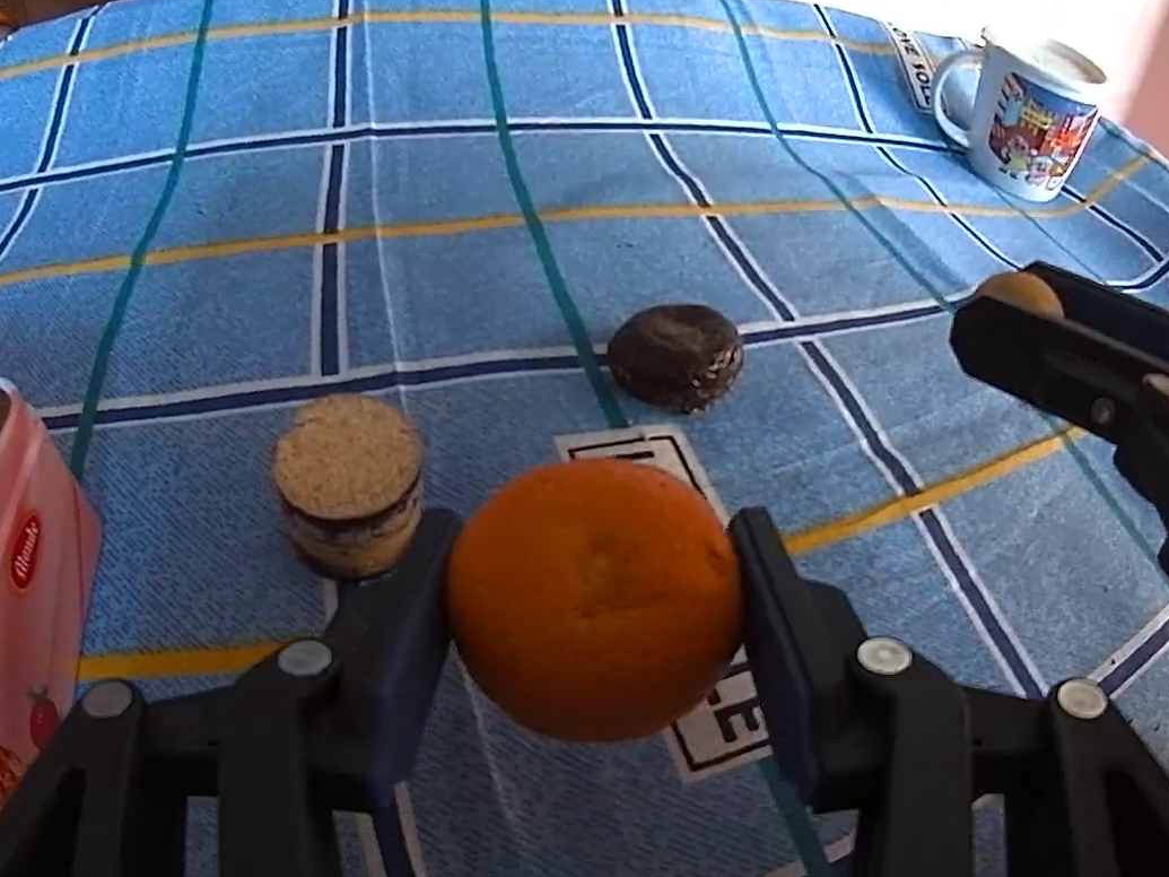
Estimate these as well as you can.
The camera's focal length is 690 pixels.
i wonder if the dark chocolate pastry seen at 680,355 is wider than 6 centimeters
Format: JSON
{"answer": false}
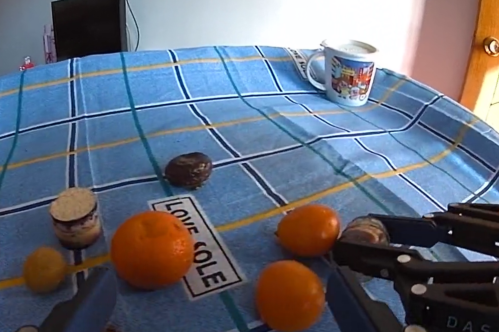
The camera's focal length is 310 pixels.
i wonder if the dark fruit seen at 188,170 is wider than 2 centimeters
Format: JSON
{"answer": true}
